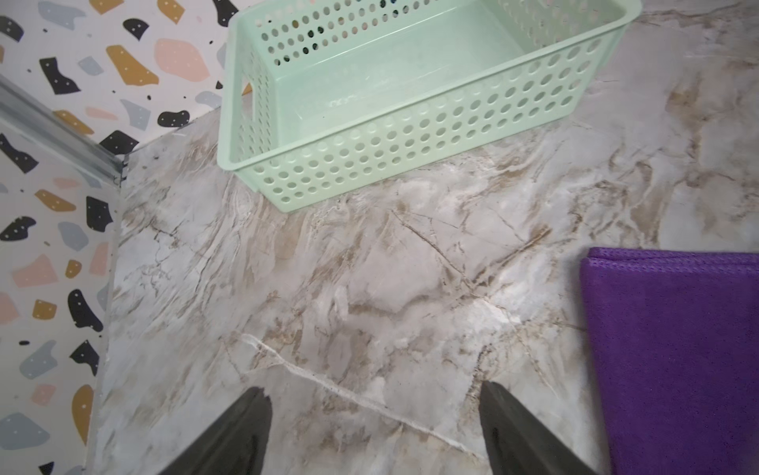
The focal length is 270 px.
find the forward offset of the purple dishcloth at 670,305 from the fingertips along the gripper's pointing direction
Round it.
Approximately 0.08 meters
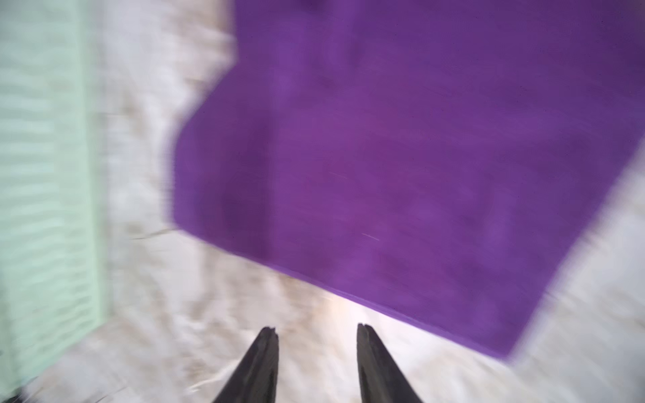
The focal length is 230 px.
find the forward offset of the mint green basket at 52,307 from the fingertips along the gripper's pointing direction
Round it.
Approximately 0.08 meters
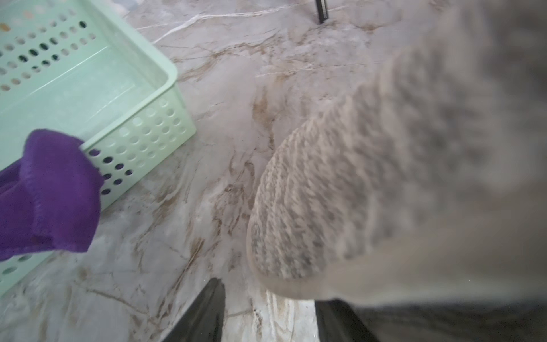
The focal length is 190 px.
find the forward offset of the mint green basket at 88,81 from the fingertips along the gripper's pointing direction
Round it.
Approximately 0.25 meters
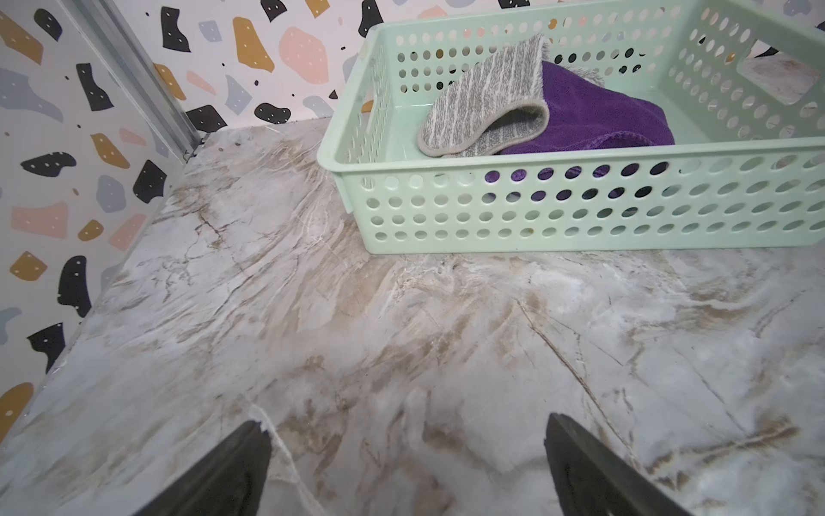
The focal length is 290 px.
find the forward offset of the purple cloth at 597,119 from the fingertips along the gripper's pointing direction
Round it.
Approximately 0.23 meters
